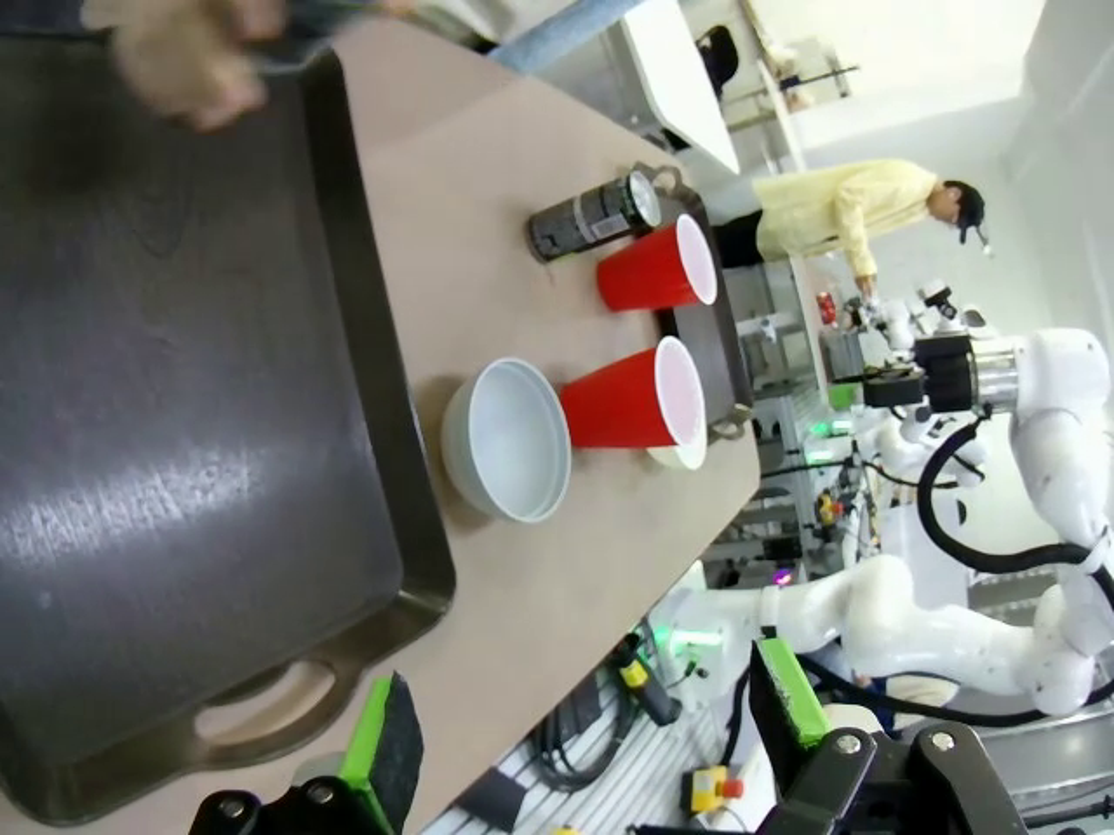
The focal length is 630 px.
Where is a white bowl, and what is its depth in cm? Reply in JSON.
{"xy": [505, 430], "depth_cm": 46.2}
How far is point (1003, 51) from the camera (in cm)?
269.6
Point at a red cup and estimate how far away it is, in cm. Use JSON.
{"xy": [667, 270], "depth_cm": 56.3}
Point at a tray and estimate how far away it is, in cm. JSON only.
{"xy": [221, 517], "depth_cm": 28.6}
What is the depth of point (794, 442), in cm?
218.5
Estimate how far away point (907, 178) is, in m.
1.697
